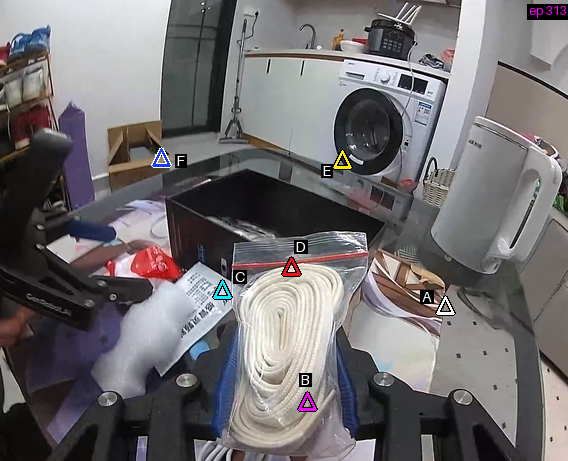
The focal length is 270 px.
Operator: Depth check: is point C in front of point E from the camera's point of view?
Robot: Yes.
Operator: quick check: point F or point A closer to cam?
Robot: Point A.
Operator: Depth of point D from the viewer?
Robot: 13.9 centimeters.
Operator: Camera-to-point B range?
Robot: 8.5 centimeters.
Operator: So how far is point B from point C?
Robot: 12.5 centimeters.
